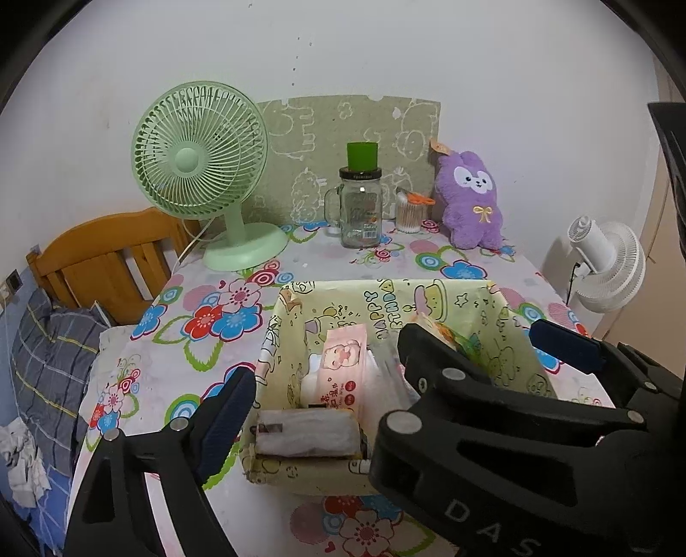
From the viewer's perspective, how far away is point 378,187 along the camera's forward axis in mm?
415

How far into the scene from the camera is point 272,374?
16.6 centimetres

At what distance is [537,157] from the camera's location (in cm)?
47.4

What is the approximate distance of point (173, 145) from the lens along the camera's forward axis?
9.77 inches

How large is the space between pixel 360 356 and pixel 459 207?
38.7 centimetres

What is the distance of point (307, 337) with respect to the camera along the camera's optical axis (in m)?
0.255

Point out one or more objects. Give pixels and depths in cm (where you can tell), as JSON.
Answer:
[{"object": "yellow cartoon-print fabric basket", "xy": [386, 295], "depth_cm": 22.6}, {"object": "green lid", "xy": [363, 156], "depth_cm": 38.0}, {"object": "white tissue pack", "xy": [309, 433], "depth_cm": 11.2}, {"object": "wooden headboard", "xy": [107, 256]}, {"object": "purple plush bunny", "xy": [469, 201], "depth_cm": 43.9}, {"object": "green desk fan", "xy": [201, 163], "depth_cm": 27.6}]

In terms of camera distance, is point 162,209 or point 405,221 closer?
point 162,209

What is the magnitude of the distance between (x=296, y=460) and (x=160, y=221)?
624 mm

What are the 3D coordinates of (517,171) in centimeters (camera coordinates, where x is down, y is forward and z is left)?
(-32.3, 50.5, -43.3)

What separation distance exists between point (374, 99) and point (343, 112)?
70 mm

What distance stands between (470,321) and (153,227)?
2.216 ft

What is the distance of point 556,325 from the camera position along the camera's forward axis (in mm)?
121

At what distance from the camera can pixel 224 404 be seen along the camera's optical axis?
0.269ft

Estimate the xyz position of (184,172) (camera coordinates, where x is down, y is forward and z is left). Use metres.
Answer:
(-0.171, 0.277, 0.218)

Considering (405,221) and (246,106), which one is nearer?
(246,106)

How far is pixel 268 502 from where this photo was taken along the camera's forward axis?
16.3cm

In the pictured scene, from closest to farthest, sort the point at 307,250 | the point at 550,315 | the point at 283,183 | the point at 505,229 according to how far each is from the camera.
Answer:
the point at 550,315
the point at 307,250
the point at 283,183
the point at 505,229
